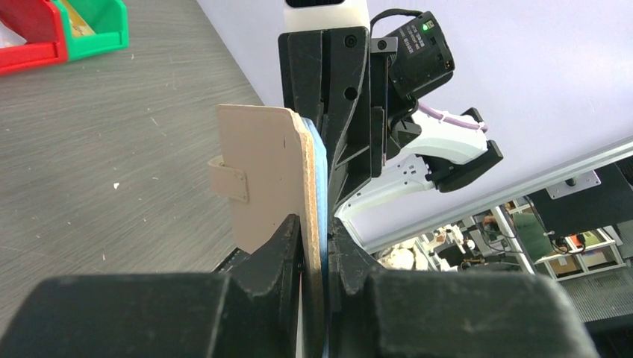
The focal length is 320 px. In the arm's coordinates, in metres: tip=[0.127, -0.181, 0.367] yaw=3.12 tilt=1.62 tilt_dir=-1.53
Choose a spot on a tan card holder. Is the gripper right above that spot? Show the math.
Tan card holder: pixel (261, 171)
Going straight down, the gripper lands: below the picture
Offset right in the picture ≈ -0.018 m
Offset up in the picture ≈ 0.030 m
Picture right, in the arm's axes = (cos(yaw), sin(yaw)) = (cos(3.12), sin(3.12)) = (-1.000, 0.022)
Picture up, in the arm's axes = (-sin(yaw), cos(yaw)) = (-0.022, -1.000)
Move = offset right × picture right + offset up × picture up = -0.018 × (-1.000, 0.022) + 0.030 × (-0.022, -1.000) = (0.017, -0.030) m
Target = tip + move = (0.127, -0.181) + (0.017, -0.030) = (0.144, -0.211) m
Distance to move = √(0.017² + (-0.030)²) = 0.034 m
Lined up (within 0.02 m)? 0.034 ≥ 0.02, so no
